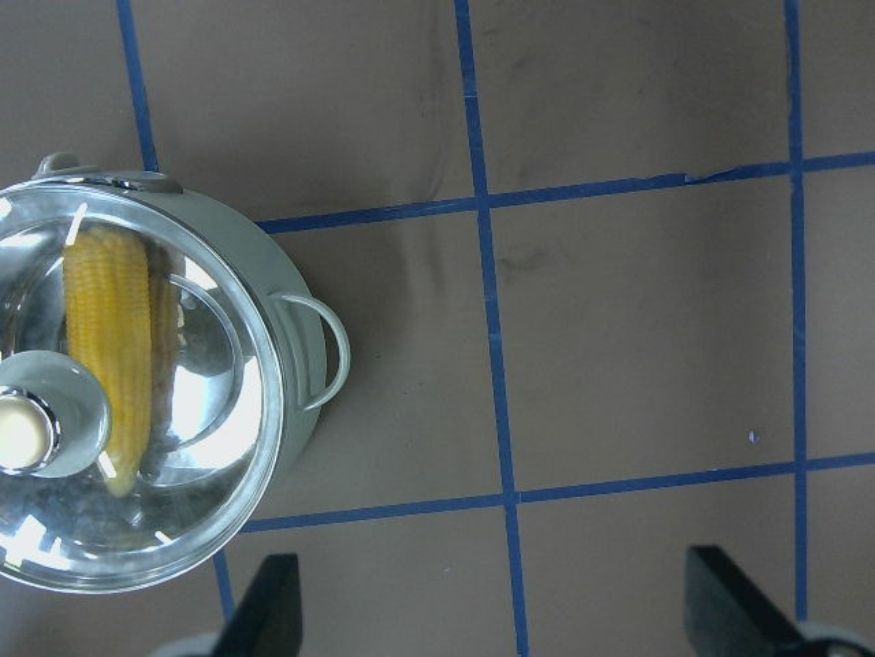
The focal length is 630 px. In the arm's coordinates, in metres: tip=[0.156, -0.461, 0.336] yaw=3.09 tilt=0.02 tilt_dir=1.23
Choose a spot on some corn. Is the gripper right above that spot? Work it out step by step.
Corn: pixel (104, 263)
Where the gripper would land: (460, 353)
Gap right in the image ≈ -0.220 m
Gap up in the image ≈ 0.076 m
Image right, in the arm's axes = (cos(yaw), sin(yaw)) = (cos(3.09), sin(3.09)) = (-0.999, 0.052)
Image up, in the arm's axes = (-sin(yaw), cos(yaw)) = (-0.052, -0.999)
Move = gap right * image right + gap up * image up = -0.220 * (-0.999, 0.052) + 0.076 * (-0.052, -0.999) = (0.216, -0.087) m
Target = tip + move = (0.156, -0.461) + (0.216, -0.087) = (0.372, -0.548) m
Distance to move = sqrt(0.216^2 + (-0.087)^2) = 0.233 m
Lined up (within 0.02 m)? 0.233 >= 0.02, so no
